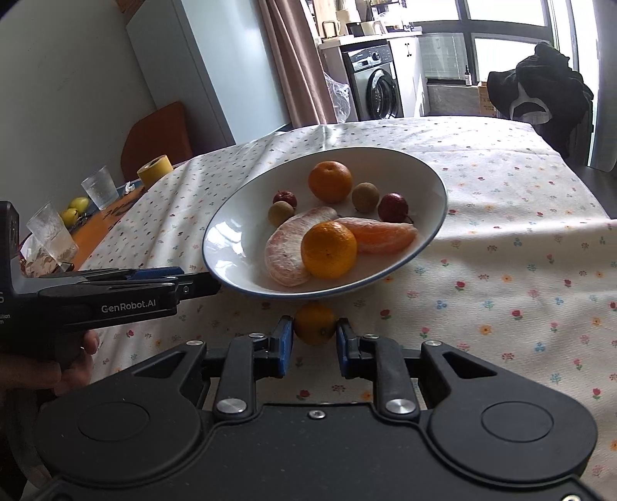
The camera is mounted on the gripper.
If the image were flipped top-to-bottom, would the red fruit seen at (393, 209) lie to the left or right of the yellow tape roll?
Answer:
right
Switching this landscape shot to portrait by rotating it 90 degrees to the right, is the small orange seen at (331, 183) above or below the yellow tape roll?
Answer:
below
